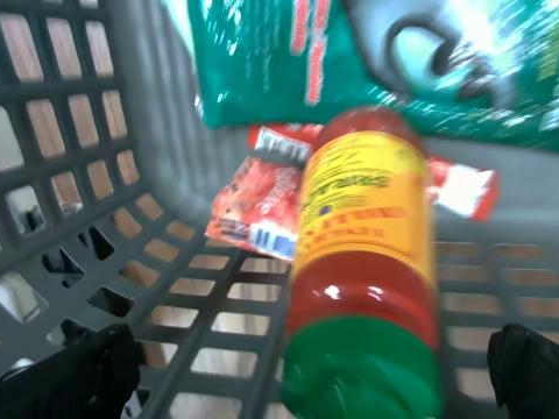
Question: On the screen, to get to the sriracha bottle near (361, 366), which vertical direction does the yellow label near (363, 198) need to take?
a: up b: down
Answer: b: down

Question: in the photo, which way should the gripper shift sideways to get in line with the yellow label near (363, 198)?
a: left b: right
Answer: b: right

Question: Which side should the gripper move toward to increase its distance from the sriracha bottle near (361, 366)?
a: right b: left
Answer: b: left

